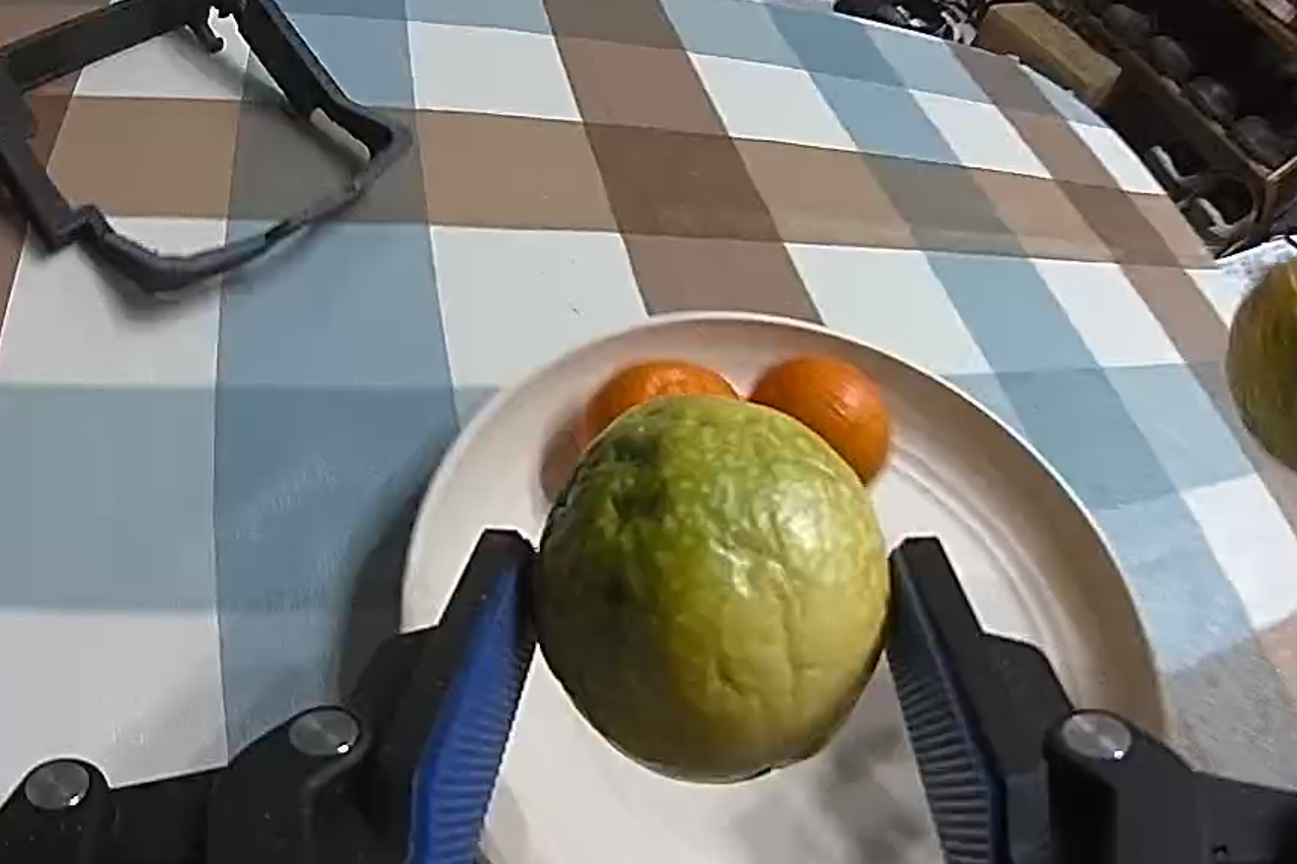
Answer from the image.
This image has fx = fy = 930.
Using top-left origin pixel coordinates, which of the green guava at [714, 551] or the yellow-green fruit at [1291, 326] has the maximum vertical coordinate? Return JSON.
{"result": "the green guava"}
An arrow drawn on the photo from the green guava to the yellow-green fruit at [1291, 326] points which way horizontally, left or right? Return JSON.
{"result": "right"}
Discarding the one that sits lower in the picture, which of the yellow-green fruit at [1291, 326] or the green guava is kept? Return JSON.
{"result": "the yellow-green fruit"}
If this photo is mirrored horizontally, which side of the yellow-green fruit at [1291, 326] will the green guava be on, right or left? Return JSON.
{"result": "right"}
